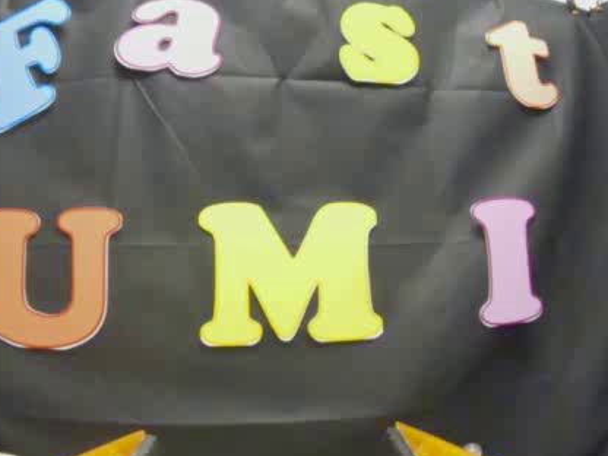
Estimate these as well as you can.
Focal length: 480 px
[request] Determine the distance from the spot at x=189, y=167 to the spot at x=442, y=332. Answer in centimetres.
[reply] 60.0 cm
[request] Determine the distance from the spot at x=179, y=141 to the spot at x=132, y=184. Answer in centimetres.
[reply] 13.4 cm
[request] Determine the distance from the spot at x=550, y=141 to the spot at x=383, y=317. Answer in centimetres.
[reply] 65.2 cm
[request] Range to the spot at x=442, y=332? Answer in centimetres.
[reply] 86.8 cm
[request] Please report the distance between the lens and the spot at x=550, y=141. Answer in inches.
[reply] 41.0 in
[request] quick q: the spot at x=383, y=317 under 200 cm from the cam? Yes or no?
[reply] yes
